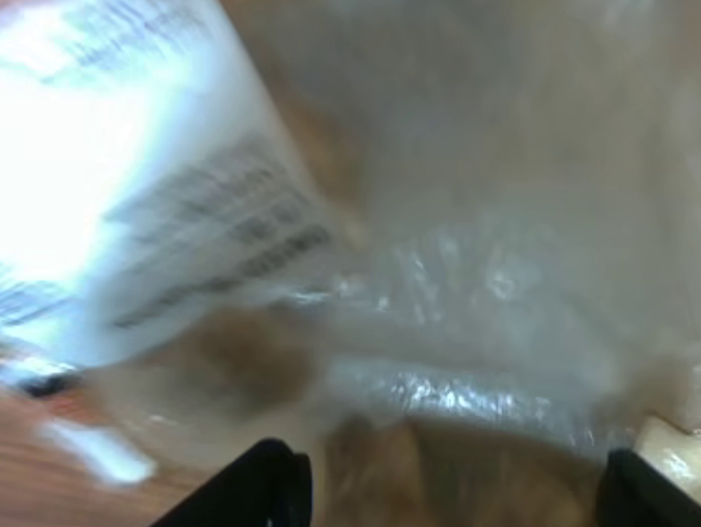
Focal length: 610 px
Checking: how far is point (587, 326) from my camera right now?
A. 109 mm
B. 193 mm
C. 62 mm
A
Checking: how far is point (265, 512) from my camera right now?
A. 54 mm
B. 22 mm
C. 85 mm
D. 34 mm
C
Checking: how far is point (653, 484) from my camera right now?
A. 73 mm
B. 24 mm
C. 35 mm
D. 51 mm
A
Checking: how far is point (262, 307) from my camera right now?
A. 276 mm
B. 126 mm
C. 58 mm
B
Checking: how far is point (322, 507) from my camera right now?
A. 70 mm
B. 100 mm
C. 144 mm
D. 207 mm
C
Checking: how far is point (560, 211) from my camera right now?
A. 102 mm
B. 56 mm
A
